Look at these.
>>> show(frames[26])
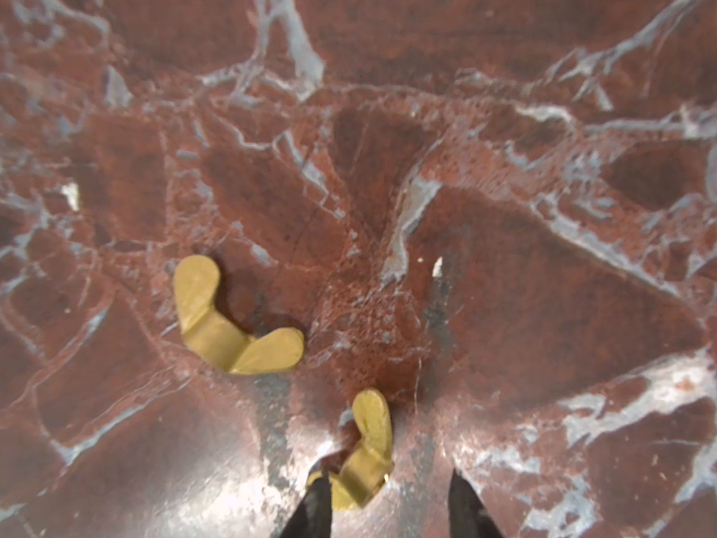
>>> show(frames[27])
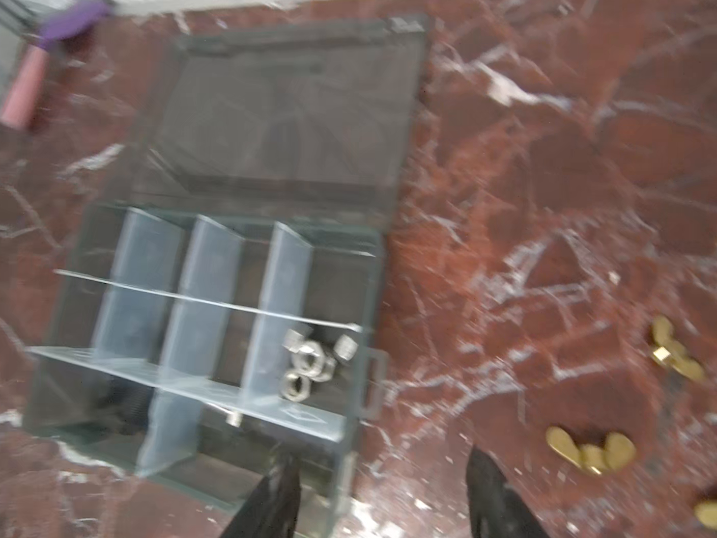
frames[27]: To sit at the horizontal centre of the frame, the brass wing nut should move left.
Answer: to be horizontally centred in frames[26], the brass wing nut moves right.
